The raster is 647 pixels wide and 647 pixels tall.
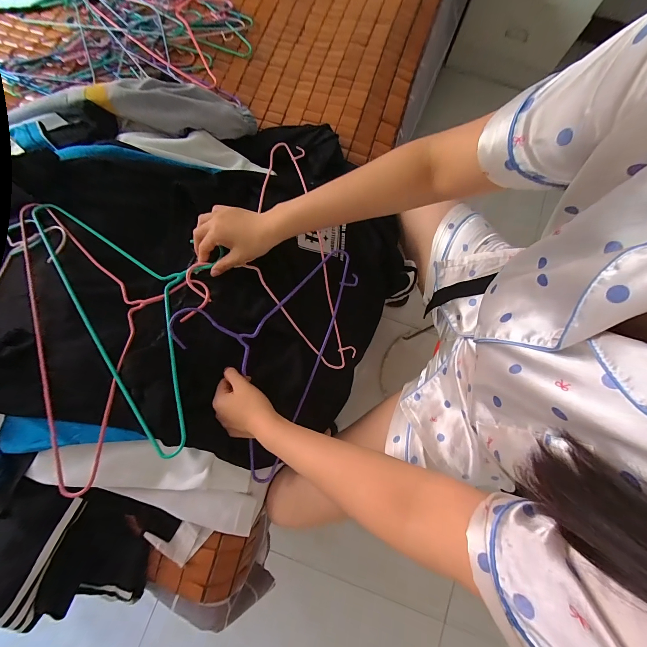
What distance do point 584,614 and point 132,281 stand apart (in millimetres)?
558

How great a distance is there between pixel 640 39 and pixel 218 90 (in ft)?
2.258

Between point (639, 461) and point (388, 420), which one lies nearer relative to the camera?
point (639, 461)

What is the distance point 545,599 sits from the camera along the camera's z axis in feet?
0.553

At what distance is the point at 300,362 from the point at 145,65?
0.696m

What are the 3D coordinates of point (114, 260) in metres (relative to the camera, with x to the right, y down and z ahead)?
(-0.314, -0.095, 0.440)

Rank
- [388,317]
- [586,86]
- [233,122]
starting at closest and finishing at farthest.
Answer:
1. [586,86]
2. [233,122]
3. [388,317]

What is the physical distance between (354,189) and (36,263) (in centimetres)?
48.2

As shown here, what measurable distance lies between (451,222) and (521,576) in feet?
1.600

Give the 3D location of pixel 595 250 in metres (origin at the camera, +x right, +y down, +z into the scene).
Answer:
(0.195, -0.053, 0.210)

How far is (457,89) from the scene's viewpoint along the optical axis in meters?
1.284

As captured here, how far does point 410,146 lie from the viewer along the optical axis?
31.0cm

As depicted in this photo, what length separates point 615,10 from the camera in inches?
39.46

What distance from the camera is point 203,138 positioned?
1.646 feet

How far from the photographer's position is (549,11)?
100.4 cm

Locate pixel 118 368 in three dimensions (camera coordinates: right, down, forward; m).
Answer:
(-0.275, 0.060, 0.393)

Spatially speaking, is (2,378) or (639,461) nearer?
(639,461)

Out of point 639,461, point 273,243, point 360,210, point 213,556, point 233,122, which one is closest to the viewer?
point 639,461

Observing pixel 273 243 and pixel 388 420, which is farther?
pixel 388 420

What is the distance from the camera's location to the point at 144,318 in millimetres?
432

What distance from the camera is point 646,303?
0.523 ft

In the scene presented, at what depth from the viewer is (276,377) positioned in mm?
478

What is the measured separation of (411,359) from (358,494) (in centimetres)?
77.0
